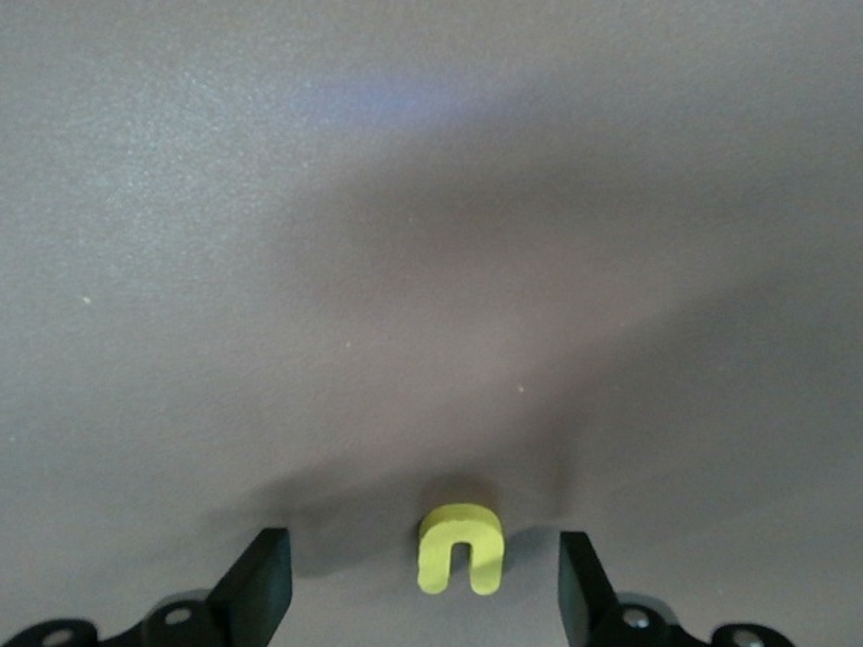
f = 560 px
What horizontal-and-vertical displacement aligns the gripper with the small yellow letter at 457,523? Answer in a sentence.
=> The alignment correction needed for the small yellow letter at 457,523 in the gripper frame is 0.8cm to the right and 1.6cm up.
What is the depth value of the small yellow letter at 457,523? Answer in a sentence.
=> The depth of the small yellow letter at 457,523 is 14.5cm.
